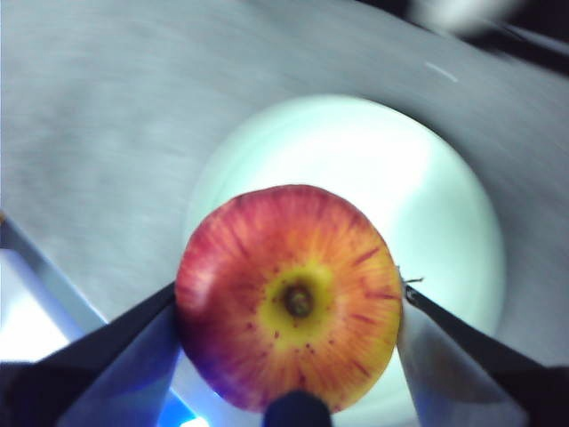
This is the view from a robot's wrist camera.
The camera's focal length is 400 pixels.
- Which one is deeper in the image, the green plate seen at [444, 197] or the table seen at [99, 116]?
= table
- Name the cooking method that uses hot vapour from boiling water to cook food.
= Steaming.
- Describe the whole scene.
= A red and yellow apple is held by a gripper close to the camera. Behind it, a round, pale plate sits on a grey surface. The background is blurry, with some dark and bright shapes near the edges.
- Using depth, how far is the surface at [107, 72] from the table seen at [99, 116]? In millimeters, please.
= 45
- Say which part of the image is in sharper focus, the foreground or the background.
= The foreground.
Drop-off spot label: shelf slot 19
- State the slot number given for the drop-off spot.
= Slot 19.
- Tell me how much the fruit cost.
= I can't tell its price from a photo.
